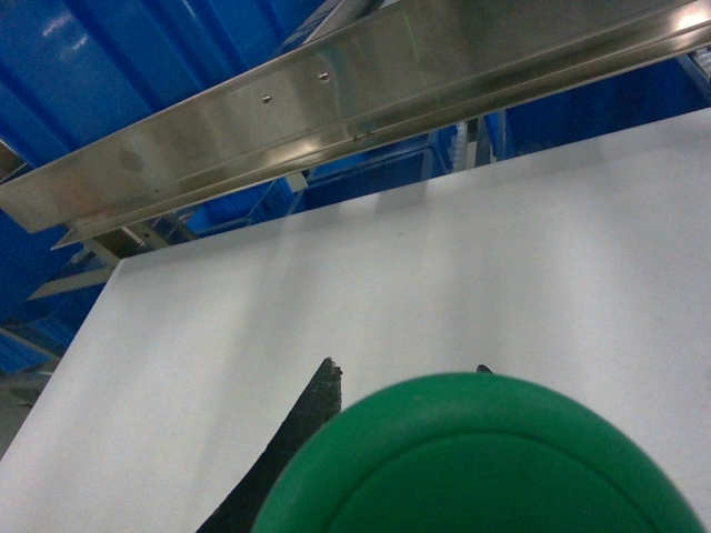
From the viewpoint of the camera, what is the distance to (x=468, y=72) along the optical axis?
306 mm

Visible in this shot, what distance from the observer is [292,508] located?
0.062 metres

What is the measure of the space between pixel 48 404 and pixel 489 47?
594 mm

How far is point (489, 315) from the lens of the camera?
321 millimetres

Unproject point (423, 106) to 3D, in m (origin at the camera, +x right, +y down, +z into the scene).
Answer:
(0.046, -0.126, 0.328)

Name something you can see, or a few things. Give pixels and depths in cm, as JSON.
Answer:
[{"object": "green button", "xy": [479, 454], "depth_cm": 6.1}]

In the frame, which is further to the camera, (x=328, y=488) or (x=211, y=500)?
(x=211, y=500)

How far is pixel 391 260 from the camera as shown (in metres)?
0.396

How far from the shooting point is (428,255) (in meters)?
0.379

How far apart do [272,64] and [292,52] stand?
0.019m

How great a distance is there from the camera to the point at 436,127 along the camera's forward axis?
34.0 centimetres

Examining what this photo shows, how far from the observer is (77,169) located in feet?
1.545

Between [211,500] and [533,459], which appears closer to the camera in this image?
[533,459]

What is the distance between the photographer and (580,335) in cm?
28.4

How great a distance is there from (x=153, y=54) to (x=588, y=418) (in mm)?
423

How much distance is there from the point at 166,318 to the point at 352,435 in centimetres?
49.8

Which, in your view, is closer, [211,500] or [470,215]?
[211,500]

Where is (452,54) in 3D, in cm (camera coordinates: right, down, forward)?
(6.1, -15.0, 29.8)
